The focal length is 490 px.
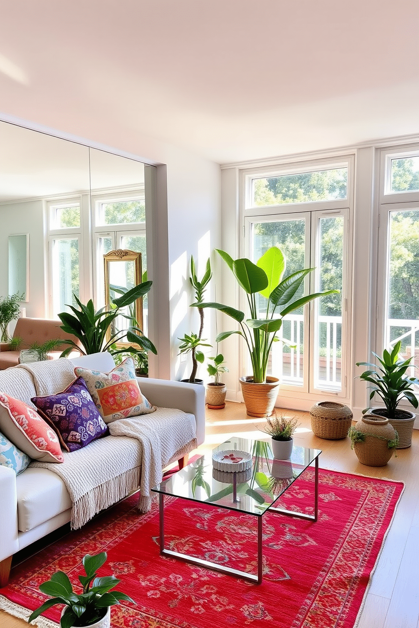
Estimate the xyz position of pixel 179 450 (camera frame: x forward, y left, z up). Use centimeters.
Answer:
(327, 20, -91)

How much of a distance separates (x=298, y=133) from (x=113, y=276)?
1988 millimetres

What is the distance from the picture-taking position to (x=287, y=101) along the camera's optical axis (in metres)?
3.46

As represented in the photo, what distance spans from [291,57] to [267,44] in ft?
0.73

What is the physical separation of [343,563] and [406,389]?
76.5 inches

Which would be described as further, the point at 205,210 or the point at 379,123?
the point at 205,210

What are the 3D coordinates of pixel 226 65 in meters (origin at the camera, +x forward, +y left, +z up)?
(2.87, -0.10, 1.44)

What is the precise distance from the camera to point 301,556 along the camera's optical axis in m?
2.46

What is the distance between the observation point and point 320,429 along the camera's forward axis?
421 cm

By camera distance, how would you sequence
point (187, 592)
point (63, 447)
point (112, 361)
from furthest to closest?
point (112, 361), point (63, 447), point (187, 592)

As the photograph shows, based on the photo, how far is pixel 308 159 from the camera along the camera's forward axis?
4.89 meters

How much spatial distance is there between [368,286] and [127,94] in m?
2.72

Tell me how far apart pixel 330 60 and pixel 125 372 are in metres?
2.29

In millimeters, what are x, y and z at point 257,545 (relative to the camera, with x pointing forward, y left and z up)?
(2457, -238, -1155)

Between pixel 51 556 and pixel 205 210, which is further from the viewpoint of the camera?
pixel 205 210

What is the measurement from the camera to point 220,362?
5.07 metres

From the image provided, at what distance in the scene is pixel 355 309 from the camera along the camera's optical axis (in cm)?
472

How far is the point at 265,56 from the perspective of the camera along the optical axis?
2756 millimetres

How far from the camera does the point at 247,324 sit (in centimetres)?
460

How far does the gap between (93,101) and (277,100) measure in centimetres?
128

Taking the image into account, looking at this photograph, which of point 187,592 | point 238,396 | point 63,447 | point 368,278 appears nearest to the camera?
point 187,592

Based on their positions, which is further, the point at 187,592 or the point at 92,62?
the point at 92,62

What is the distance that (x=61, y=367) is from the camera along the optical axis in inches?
124
